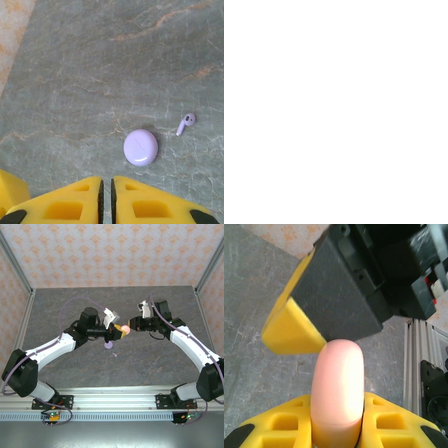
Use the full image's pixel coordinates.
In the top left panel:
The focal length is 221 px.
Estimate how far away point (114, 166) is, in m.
0.34
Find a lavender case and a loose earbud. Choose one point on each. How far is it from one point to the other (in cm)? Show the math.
Lavender case: pixel (140, 146), depth ≈ 29.1 cm
Loose earbud: pixel (185, 123), depth ≈ 26.9 cm
Offset in the image plane ≈ 6.2 cm
Depth offset = 29.1 − 26.9 = 2.2 cm
Straight-line distance = √(offset in the image plane² + depth offset²) = √(6.2² + 2.2²) = 6.6 cm
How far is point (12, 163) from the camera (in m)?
0.52
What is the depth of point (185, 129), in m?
0.28
